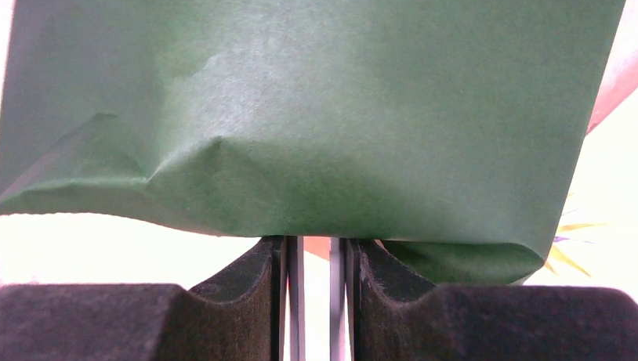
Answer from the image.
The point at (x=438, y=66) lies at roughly 12.0 cm from the camera.
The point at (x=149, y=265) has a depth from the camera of 26.5 cm.
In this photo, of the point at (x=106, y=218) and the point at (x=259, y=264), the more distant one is the point at (x=106, y=218).
